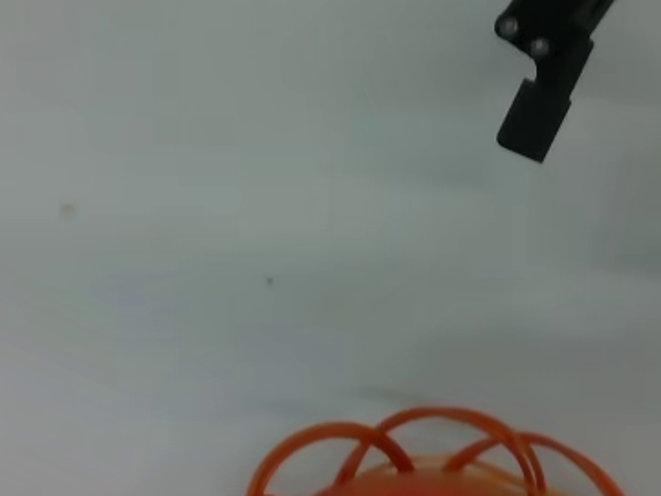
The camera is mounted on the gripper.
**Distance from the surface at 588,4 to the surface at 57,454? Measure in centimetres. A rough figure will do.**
Best guess: 20 cm.

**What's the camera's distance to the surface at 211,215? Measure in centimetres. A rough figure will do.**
It's roughly 39 cm from the lens.

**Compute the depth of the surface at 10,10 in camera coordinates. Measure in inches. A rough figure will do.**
Estimated at 18 in.

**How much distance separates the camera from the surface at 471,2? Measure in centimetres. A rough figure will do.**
44 cm.

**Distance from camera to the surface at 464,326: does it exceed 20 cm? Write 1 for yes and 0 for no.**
1

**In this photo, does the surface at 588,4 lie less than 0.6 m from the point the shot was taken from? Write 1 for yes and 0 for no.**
1

